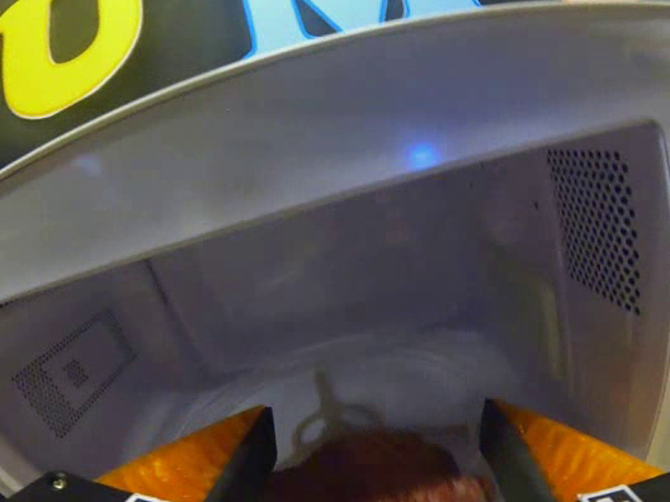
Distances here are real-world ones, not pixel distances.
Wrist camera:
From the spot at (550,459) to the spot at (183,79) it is 22 in.
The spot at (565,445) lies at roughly 4 in from the camera.
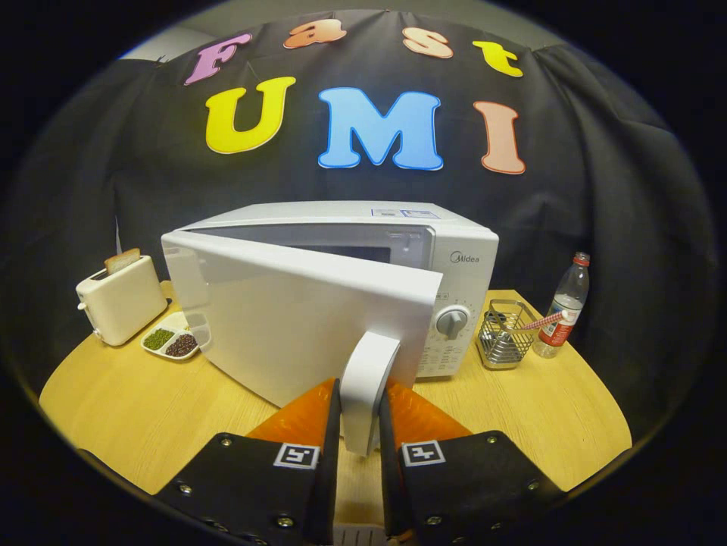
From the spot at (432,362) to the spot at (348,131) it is 26 in.
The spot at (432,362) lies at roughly 12 in from the camera.
